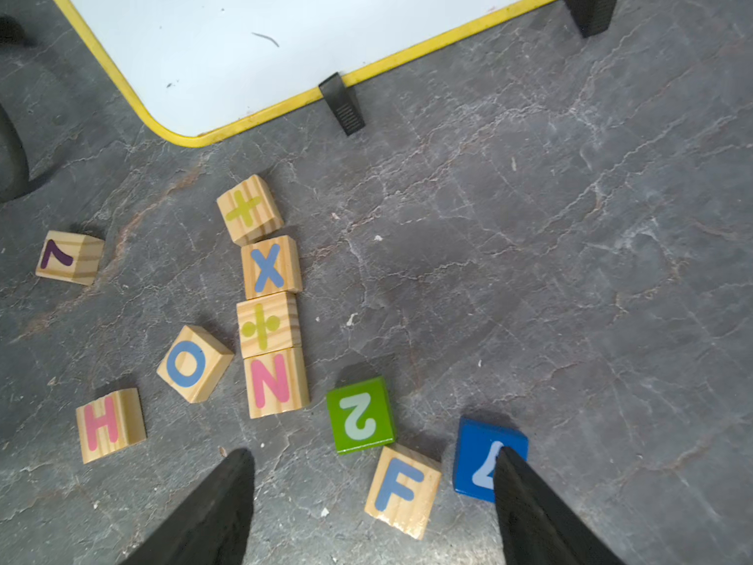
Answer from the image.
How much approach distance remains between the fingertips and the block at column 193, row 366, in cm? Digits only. 8.5
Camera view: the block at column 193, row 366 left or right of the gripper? left
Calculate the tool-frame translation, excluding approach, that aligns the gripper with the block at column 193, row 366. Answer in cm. left 10.4, then down 3.3
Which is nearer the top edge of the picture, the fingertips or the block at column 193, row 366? the block at column 193, row 366
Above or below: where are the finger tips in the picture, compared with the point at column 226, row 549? above
